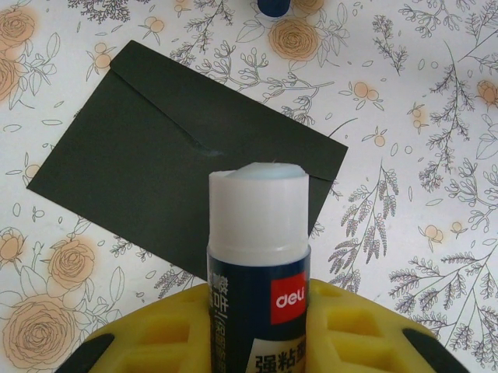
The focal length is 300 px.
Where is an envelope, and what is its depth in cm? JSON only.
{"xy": [132, 171], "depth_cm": 19.8}
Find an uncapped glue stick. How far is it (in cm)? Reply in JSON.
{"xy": [259, 233], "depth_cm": 6.3}
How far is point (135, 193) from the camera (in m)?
0.195
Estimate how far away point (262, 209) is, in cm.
6.2
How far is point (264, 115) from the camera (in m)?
0.216
